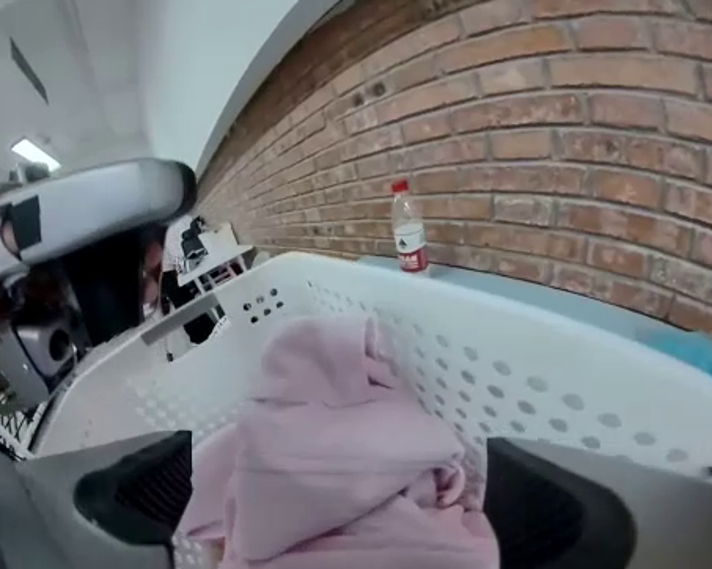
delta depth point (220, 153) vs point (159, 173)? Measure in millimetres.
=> around 1240 millimeters
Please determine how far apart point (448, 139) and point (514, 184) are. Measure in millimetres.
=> around 157 millimeters
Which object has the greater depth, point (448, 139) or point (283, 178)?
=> point (283, 178)
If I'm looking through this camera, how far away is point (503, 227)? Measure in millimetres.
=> around 455 millimeters
